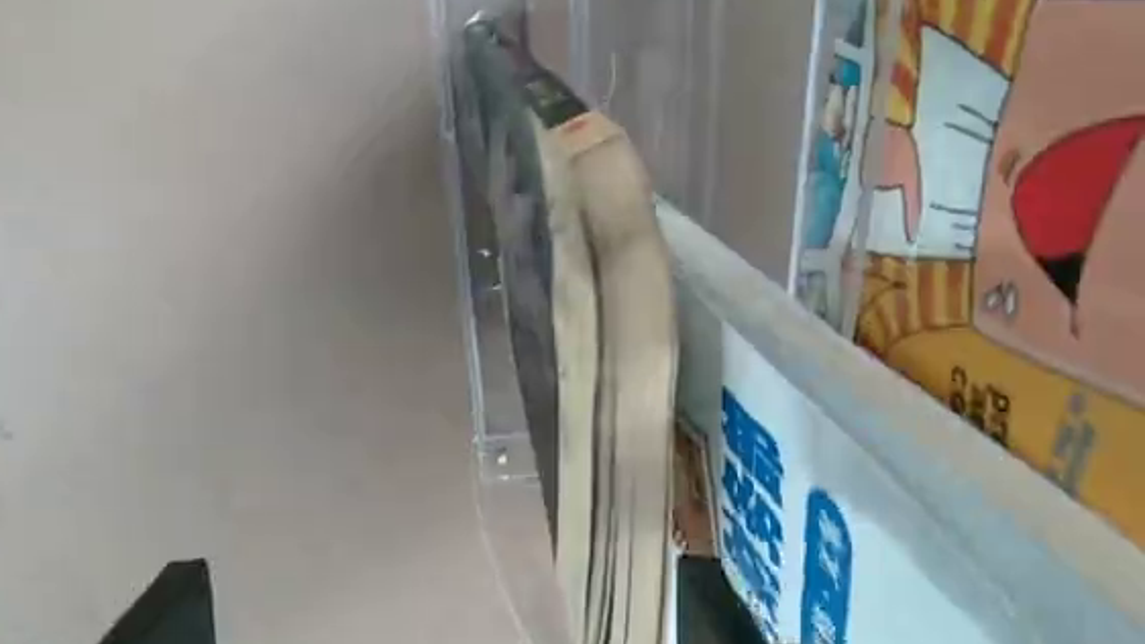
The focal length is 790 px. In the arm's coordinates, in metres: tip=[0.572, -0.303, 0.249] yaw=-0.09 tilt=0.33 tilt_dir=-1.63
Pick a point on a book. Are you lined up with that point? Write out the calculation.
Book: pixel (585, 424)
Going straight down, the gripper lands at: (472, 181)
Gap right in the picture ≈ 0.029 m
Gap up in the picture ≈ 0.014 m (as if seen from straight overhead; perspective puts the point's pixel below the landing spot)
Picture right, in the arm's axes = (cos(yaw), sin(yaw)) = (cos(-0.09), sin(-0.09)) = (0.996, -0.090)
Picture up, in the arm's axes = (-sin(yaw), cos(yaw)) = (0.090, 0.996)
Move = gap right * picture right + gap up * picture up = 0.029 * (0.996, -0.090) + 0.014 * (0.090, 0.996) = (0.030, 0.011) m
Target = tip + move = (0.572, -0.303) + (0.030, 0.011) = (0.602, -0.292) m
Length of the move = sqrt(0.030^2 + 0.011^2) = 0.032 m
Lined up (within 0.02 m)? 0.032 >= 0.02, so no
